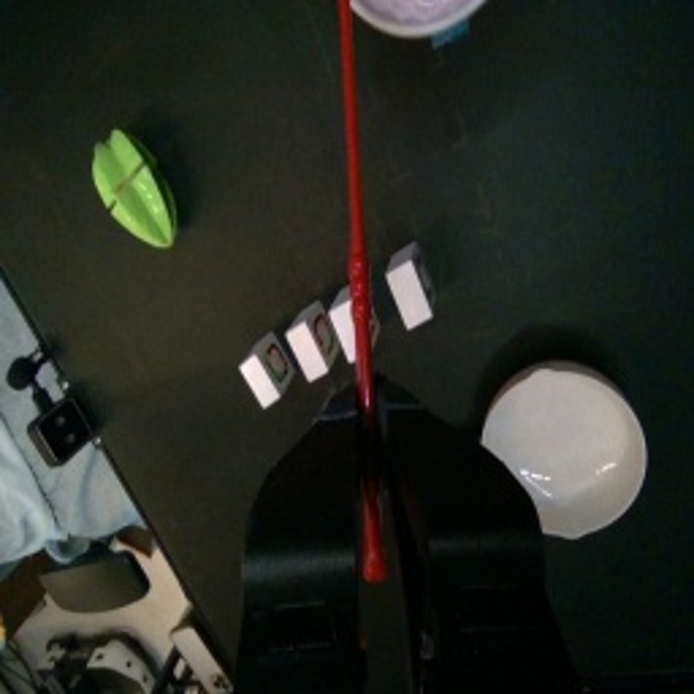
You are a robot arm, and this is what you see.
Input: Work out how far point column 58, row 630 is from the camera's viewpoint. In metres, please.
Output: 2.084 metres.
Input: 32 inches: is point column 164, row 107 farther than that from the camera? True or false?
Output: False.
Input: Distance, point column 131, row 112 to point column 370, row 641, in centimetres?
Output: 47.1 centimetres.
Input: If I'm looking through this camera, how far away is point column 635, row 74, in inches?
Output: 10.2 inches.
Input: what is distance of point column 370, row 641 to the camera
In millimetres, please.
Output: 488 millimetres.
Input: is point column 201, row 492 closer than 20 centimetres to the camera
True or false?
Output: False.
